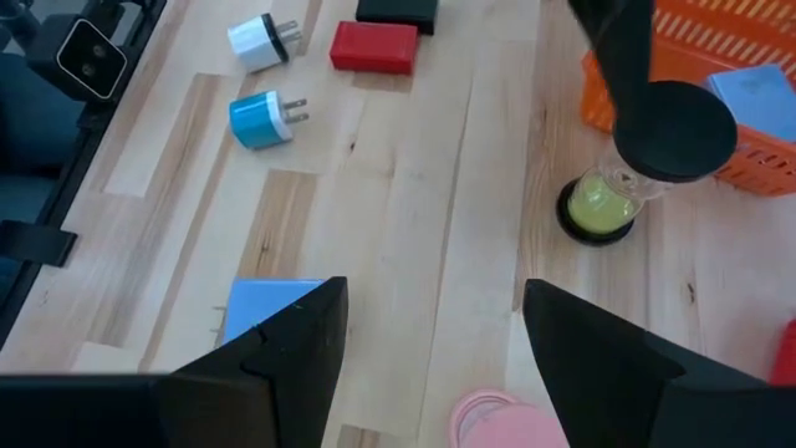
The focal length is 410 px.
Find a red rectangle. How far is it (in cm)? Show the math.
Position in the image: (374, 47)
Opposite edges: (333, 44), (416, 50)
Span in pixels = √((416 − 333)² + (50 − 44)²) = 83 px
Actual span ≈ 6.3 cm
Distance = focal length × actual span / span in pixels = 410 × 6.3 / 83 = 31.1 cm
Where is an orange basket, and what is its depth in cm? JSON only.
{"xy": [717, 35], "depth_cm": 27.4}
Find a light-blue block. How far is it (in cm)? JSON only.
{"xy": [261, 298], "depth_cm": 23.2}
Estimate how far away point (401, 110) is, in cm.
29.7
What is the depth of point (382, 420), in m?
0.229
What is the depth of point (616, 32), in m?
0.141
